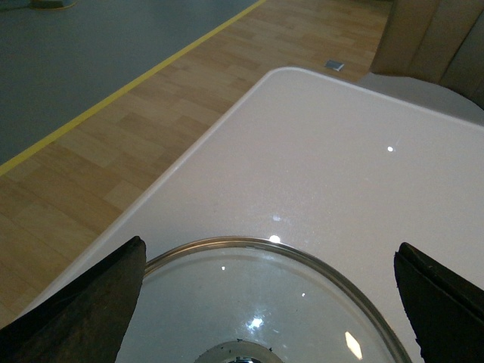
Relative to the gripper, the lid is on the left.
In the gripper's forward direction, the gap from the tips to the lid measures 82 mm.
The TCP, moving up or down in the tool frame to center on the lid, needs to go 124 mm down.
